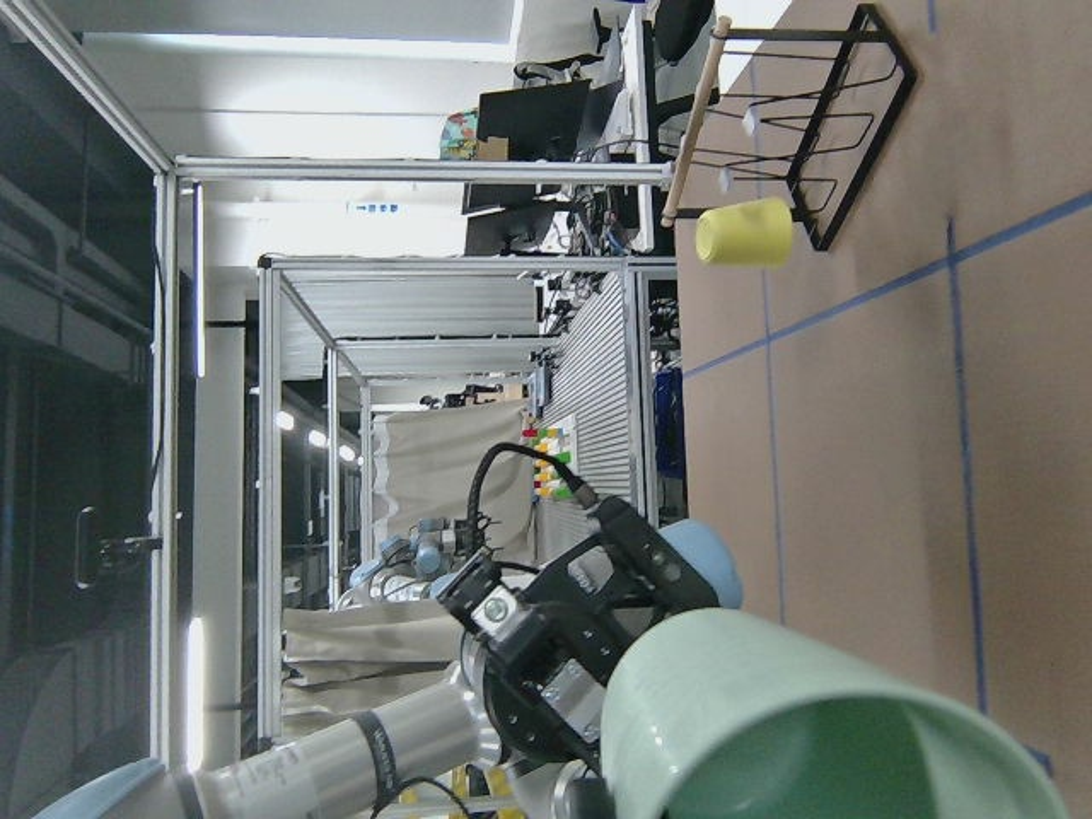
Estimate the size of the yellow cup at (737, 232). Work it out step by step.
True size ≈ 9.8 cm
Edges: (697, 232), (790, 232)
Size in pixels = 790 − 697 = 93 px
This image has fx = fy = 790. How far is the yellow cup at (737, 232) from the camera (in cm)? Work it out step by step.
Distance = focal length × true size / size in pixels = 790 × 9.8 / 93 = 83.2 cm
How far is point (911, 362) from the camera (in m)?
0.751
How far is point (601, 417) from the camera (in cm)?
247.6
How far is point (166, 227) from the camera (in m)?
1.381
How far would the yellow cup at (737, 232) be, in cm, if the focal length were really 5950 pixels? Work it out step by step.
Distance = focal length × true size / size in pixels = 5950 × 9.8 / 93 = 627.0 cm
